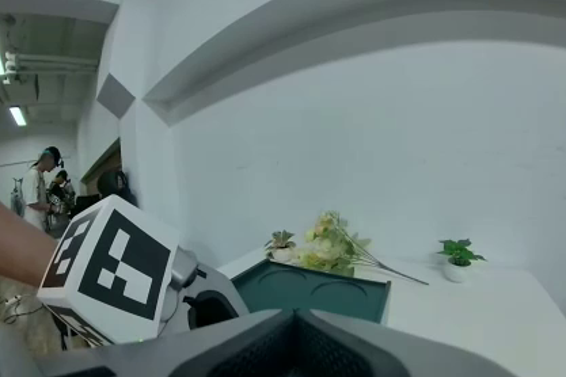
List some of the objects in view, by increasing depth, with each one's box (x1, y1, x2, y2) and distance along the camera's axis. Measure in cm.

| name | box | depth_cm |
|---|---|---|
| dark green tray | [232, 260, 390, 323] | 33.4 |
| green potted plant | [438, 239, 485, 283] | 37.9 |
| green potted plant | [265, 231, 296, 263] | 55.6 |

